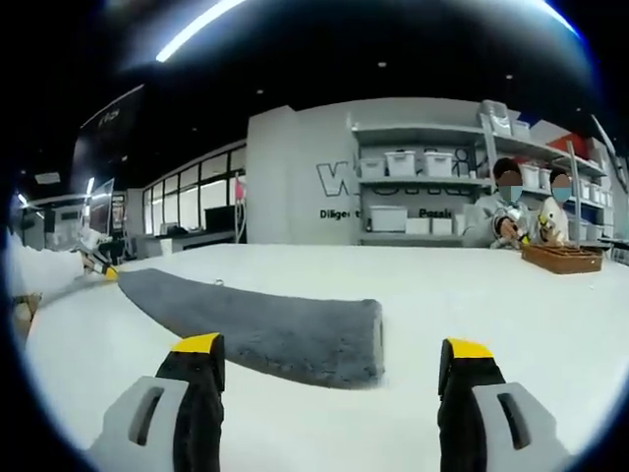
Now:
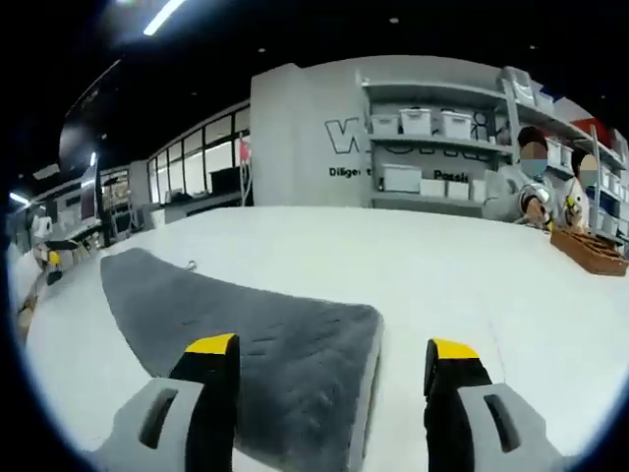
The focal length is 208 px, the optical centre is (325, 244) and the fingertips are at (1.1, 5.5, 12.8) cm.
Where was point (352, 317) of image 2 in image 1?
[359, 313]
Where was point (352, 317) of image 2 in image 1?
[359, 313]
